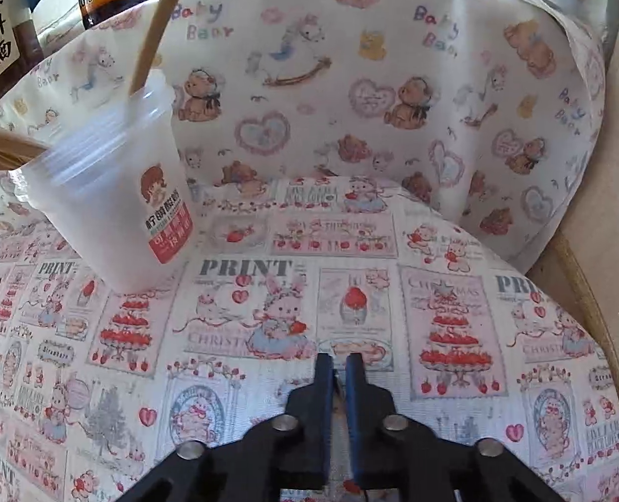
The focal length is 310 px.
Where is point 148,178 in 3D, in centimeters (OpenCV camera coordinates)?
(-7.6, -3.6, 12.7)

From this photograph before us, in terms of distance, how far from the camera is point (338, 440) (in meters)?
0.10

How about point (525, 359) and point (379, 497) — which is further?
point (525, 359)

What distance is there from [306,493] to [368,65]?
213mm

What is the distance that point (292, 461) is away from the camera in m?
0.06

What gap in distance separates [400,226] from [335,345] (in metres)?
0.09

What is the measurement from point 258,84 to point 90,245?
0.13 m

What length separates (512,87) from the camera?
139mm

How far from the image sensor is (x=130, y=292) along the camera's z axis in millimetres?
161

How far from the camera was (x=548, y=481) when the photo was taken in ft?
0.26

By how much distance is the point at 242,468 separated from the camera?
0.06m

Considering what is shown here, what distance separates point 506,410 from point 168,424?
15.9 centimetres

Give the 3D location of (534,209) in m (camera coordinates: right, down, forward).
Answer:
(0.188, -0.041, 0.206)

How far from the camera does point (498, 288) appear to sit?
0.15 meters

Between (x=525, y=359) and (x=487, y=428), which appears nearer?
(x=487, y=428)

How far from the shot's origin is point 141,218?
133mm

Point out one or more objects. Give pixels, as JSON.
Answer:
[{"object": "clear plastic cup", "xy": [115, 213]}]
